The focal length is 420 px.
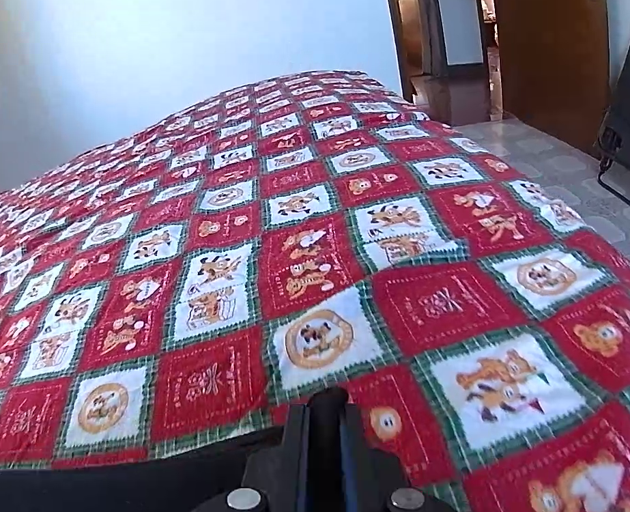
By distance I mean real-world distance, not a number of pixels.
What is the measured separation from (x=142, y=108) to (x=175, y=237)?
189.1cm

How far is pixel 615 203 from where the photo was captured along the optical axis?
145.6 centimetres

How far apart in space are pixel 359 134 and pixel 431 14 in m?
3.528

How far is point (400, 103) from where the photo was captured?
871mm

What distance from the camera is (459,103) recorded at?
344.1 centimetres

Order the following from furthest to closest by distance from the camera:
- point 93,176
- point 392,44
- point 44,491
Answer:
1. point 392,44
2. point 93,176
3. point 44,491

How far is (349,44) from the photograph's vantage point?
2097mm

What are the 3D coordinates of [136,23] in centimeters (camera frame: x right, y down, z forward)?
(-91.9, -124.5, 181.4)

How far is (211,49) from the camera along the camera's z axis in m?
1.987

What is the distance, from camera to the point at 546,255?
1.096ft

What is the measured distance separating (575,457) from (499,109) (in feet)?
11.082

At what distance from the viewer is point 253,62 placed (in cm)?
206.4

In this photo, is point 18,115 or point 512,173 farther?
point 18,115

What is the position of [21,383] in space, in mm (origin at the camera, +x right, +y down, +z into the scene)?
(-309, 123, 346)

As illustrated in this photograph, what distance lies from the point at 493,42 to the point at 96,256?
450.7 cm

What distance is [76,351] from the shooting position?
14.76 inches

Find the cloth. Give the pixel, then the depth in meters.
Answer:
(6, 491), 0.123 meters
